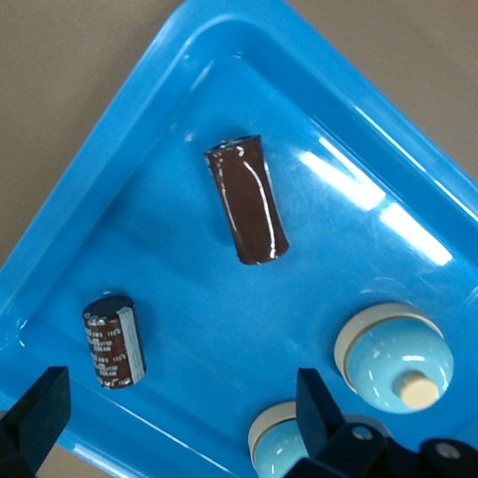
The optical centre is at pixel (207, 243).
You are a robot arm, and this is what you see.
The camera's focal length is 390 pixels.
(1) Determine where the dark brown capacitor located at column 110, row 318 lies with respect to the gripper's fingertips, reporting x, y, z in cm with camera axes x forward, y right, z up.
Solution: (4.3, -4.2, 2.2)
